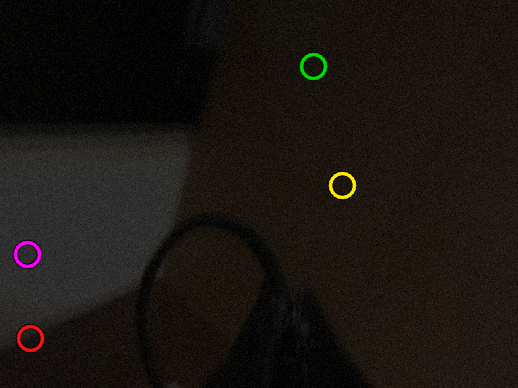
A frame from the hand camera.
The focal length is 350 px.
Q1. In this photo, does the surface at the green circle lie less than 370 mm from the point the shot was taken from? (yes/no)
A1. No.

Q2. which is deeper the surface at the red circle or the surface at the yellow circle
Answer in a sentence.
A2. In this photo, of the surface at the red circle and the surface at the yellow circle, the more distant one is the surface at the red circle.

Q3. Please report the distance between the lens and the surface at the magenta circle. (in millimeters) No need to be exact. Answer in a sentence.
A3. From where the picture was taken, the surface at the magenta circle is about 574 mm away.

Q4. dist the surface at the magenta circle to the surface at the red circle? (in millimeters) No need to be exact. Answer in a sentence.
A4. The distance of the surface at the magenta circle from the surface at the red circle is about 194 mm.

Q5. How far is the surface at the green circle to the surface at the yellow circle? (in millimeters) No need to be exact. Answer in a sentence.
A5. The vector from the surface at the green circle to the surface at the yellow circle has a length of 201 mm.

